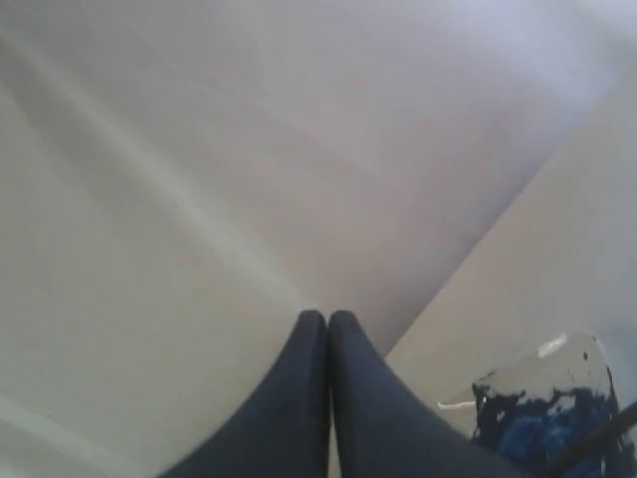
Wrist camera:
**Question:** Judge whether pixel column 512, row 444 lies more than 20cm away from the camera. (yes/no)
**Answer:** Yes

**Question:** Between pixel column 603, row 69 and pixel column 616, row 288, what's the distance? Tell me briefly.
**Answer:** Best guess: 42.1cm.

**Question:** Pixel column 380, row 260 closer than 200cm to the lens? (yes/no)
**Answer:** Yes

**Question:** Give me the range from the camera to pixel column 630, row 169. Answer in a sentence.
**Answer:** The camera is 50.6cm from pixel column 630, row 169.

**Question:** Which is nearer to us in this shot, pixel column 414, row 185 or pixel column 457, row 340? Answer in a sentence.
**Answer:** It's pixel column 457, row 340.

